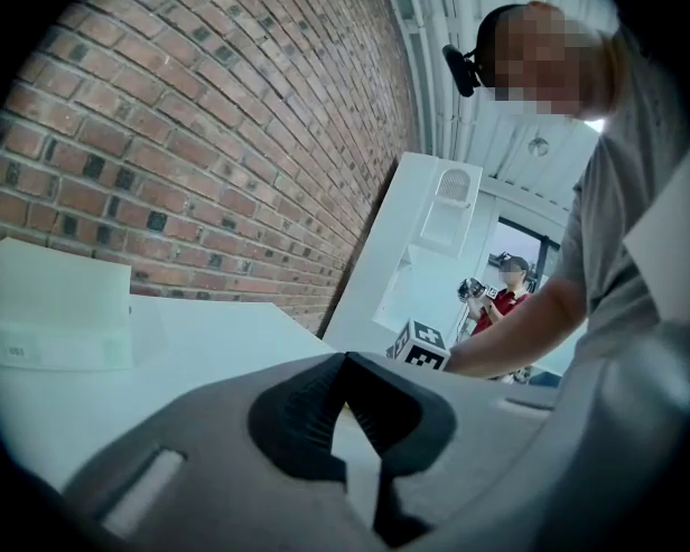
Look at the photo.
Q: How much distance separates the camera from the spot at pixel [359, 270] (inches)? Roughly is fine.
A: 41
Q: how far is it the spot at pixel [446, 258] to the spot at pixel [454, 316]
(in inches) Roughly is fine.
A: 29
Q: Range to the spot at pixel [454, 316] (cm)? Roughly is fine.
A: 185
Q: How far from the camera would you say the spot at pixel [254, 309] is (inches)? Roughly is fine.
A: 20
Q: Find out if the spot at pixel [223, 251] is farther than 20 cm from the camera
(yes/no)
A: Yes
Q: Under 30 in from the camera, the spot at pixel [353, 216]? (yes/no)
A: No
